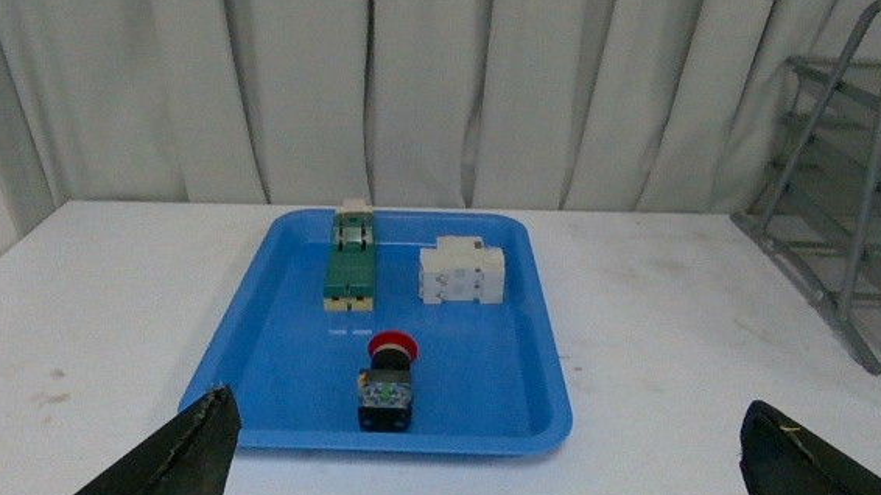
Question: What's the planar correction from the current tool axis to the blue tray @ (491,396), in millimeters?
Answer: right by 43mm; down by 253mm

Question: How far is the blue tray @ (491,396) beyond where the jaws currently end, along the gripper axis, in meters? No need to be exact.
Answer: 0.28m

